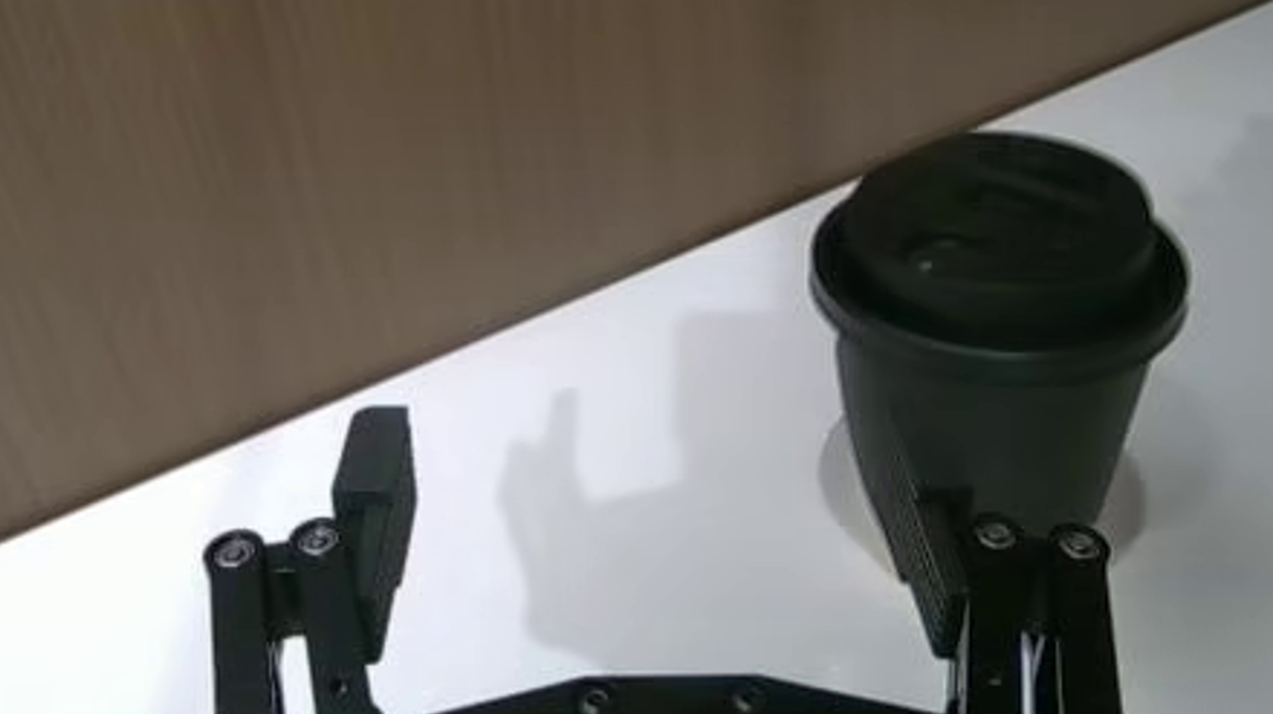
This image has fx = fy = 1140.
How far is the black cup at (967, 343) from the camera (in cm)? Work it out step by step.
True size ≈ 8.3 cm
Edges: (841, 375), (1189, 287)
Size in the image = √((1189 - 841)² + (375 - 287)²) = 359 px
Depth = focal length · true size / size in the image = 1140 · 8.3 / 359 = 26.4 cm
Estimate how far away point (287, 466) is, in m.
0.382
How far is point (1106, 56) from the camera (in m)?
0.569
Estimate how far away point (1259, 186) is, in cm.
44.1
